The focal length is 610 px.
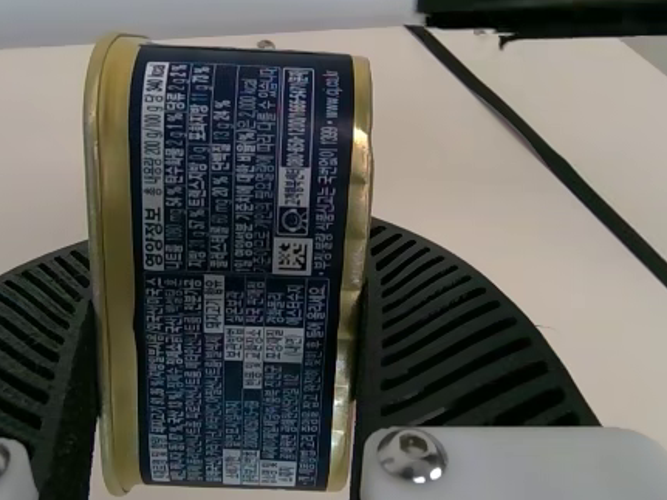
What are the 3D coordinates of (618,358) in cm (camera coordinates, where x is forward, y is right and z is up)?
(39.1, 17.5, -6.6)

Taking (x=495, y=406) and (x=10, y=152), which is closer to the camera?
(x=495, y=406)

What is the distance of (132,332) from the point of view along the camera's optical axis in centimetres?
10.4

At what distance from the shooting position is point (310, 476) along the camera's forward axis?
0.116 metres

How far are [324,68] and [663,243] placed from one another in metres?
0.467

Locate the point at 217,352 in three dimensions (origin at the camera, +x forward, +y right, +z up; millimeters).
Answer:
(107, -21, -18)

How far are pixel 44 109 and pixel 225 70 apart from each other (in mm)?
303

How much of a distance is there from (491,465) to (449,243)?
1.119ft

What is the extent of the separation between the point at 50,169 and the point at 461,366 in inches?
11.71

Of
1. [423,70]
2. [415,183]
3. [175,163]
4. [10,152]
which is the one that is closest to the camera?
[175,163]

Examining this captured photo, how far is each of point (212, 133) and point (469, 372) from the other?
5.4 cm

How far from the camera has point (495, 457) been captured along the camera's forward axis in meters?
0.069

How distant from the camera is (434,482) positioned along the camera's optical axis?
66 mm

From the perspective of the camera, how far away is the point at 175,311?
104 mm

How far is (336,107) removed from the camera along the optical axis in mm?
99

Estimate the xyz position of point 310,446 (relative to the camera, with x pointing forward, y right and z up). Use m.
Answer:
(0.114, -0.004, -0.037)

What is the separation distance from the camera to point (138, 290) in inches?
4.00

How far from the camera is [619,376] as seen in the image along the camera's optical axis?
14.98 inches

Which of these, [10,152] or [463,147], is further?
[463,147]

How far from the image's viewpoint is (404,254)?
0.117 metres

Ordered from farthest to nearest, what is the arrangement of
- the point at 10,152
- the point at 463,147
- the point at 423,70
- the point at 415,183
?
the point at 423,70, the point at 463,147, the point at 415,183, the point at 10,152

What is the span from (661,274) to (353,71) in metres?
0.436

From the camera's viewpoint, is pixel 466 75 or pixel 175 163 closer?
pixel 175 163
